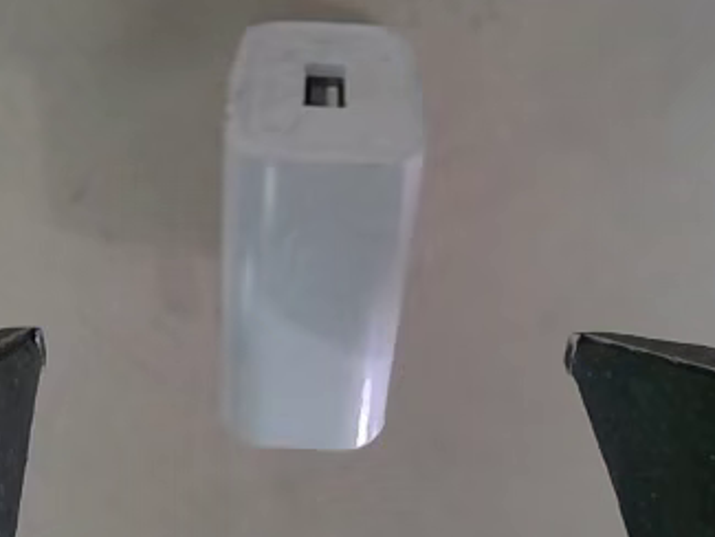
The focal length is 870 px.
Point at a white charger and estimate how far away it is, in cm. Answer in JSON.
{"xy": [317, 234], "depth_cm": 9.7}
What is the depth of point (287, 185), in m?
0.093
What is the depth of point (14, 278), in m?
0.151
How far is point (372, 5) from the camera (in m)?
0.115
